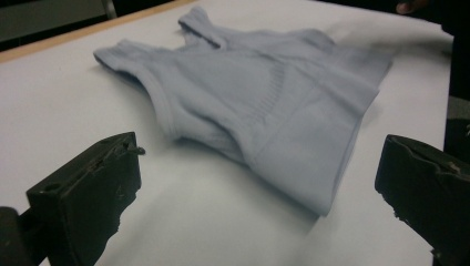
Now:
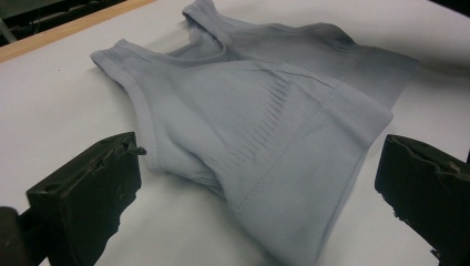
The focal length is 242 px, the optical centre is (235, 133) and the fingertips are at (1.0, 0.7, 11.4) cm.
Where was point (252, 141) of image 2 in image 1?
[260, 108]
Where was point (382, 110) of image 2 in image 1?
[370, 85]
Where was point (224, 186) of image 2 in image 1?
[240, 142]
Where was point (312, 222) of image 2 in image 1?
[322, 172]
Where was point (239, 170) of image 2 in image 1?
[252, 129]
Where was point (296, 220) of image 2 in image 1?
[308, 169]
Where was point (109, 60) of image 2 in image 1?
[112, 56]
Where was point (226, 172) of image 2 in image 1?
[240, 130]
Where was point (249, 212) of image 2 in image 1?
[267, 161]
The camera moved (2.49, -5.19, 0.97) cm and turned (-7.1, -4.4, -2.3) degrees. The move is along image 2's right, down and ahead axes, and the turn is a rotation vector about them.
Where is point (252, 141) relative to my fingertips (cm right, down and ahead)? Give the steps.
In image 1: (260, 108)
Lens distortion: small
Corrected for the turn = (260, 108) rotated by (7.1, 4.4, 2.3) degrees = (281, 78)
Shift in y = 78 - 141 = -63 px
Pixels from centre = 78 - 133 = -55 px
Depth = (focal length · move down - pixels from centre · move ahead) / shift = (242 · (-5.19) - (-55) · 0.97) / (-63) = (-1255.98 - (-53.35)) / (-63) = -1202.63 / (-63) = 19.1 cm
Right of the camera = (x - centre x) · depth / focal length = (252 - 235) · 19.1 / 242 = 1.3 cm
Down from the camera = (y - centre y) · depth / focal length = (141 - 133) · 19.1 / 242 = 0.6 cm
Offset = (right, down, depth) - fingertips = (1.3, 0.6, 19.1) - (1.0, 0.7, 11.4) = (0.3, -0.1, 7.7) cm
Between the fingers? no
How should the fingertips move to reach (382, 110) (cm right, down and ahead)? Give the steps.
In image 1: (370, 85)
Lens distortion: small
Corrected for the turn = (370, 85) rotated by (7.1, 4.4, 2.3) degrees = (403, 56)
Shift in y = 56 - 110 = -54 px
Pixels from centre = 56 - 133 = -77 px
Depth = (focal length · move down - pixels from centre · move ahead) / shift = (242 · (-5.19) - (-77) · 0.97) / (-54) = (-1255.98 - (-74.69)) / (-54) = -1181.29 / (-54) = 21.9 cm
Right of the camera ≈ 13.5 cm
Down from the camera ≈ -2.1 cm
Offset = (right, down, depth) - fingertips = (13.5, -2.1, 21.9) - (1.0, 0.7, 11.4) = (12.5, -2.8, 10.5) cm
Between the fingers? no
